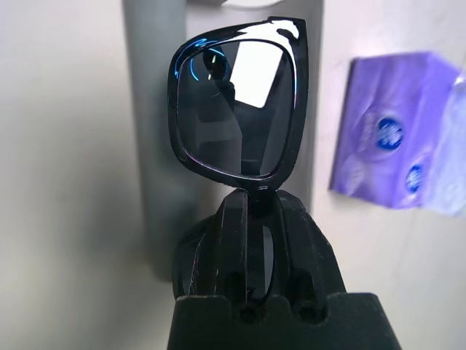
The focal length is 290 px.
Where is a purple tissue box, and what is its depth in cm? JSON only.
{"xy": [398, 92], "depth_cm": 21.5}
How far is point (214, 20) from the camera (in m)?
0.161
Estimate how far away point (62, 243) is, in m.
0.141
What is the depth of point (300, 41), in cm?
10.4
